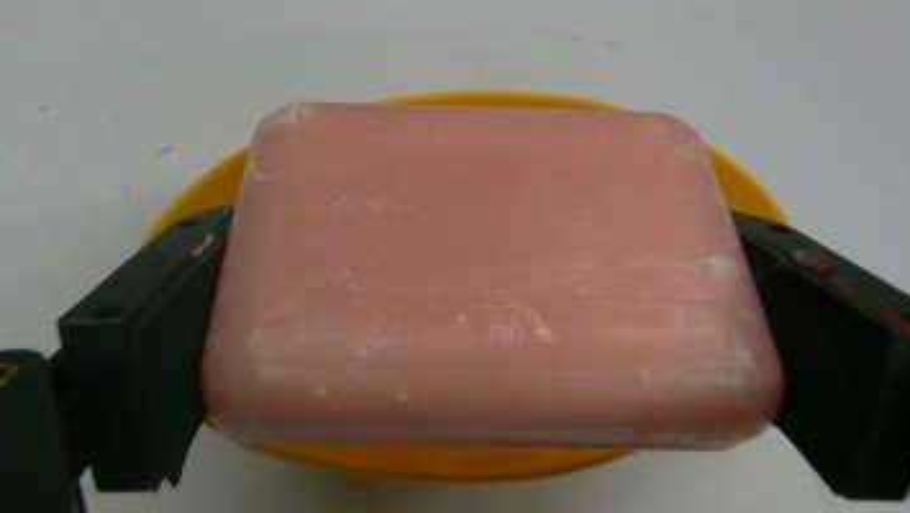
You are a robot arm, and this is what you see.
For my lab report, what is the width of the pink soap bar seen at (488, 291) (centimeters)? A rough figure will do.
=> 5 centimeters
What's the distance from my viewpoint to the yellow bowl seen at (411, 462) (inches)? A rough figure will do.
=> 4 inches
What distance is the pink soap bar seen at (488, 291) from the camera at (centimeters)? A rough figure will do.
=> 7 centimeters
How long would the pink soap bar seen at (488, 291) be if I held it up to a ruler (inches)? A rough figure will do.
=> 3 inches
